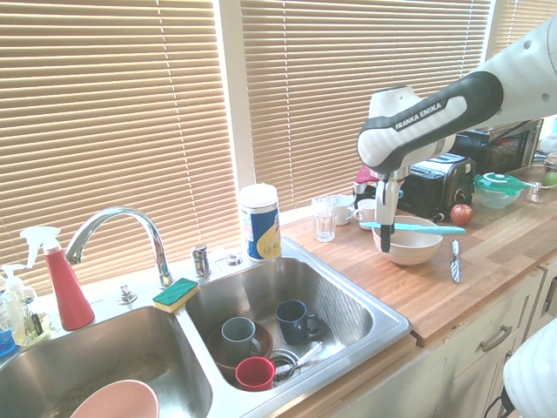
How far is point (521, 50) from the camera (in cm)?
39.6
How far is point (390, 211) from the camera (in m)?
0.675
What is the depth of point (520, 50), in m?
0.396
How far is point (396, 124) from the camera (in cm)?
52.6
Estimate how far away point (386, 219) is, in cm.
68.2
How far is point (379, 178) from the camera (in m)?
0.714
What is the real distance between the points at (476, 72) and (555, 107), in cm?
9.6
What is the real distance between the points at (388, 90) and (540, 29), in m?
0.274
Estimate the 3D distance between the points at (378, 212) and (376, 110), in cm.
20.0
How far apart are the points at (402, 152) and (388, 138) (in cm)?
3.2
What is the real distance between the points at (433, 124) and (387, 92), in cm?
19.3
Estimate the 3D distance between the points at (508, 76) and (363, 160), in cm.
24.4
